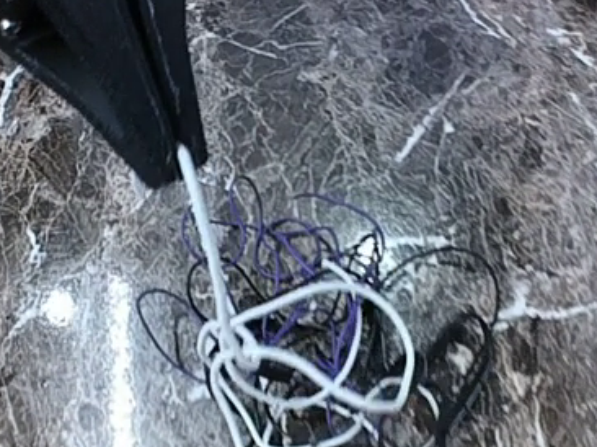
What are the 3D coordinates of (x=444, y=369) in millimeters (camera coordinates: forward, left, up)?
(271, -74, -74)

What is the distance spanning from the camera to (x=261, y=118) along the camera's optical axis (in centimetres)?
35.8

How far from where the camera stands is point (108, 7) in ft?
0.370

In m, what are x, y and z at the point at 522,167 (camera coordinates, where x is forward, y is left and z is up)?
(0.317, -0.135, 0.033)

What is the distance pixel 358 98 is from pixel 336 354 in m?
0.168

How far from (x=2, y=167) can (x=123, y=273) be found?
0.144 m

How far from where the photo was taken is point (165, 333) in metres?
0.299

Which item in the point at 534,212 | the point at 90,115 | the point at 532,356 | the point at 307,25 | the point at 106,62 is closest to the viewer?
the point at 106,62

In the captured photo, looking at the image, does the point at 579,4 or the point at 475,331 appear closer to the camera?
the point at 475,331

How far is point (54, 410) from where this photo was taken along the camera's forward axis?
0.933 feet

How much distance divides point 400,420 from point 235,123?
0.210 metres

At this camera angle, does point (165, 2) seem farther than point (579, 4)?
No

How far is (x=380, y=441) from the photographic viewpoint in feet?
0.848

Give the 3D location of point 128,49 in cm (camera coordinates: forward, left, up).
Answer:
(11.8, 3.8, 3.9)

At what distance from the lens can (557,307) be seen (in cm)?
27.6

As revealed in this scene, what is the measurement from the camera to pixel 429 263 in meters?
0.298

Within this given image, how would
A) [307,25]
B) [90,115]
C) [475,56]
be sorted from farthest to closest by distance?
[307,25] > [475,56] > [90,115]

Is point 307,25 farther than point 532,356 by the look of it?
Yes

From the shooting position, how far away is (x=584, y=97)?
33.5 centimetres

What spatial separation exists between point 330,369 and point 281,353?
2.6cm

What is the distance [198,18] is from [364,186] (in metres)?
0.202

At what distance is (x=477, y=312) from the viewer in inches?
11.08
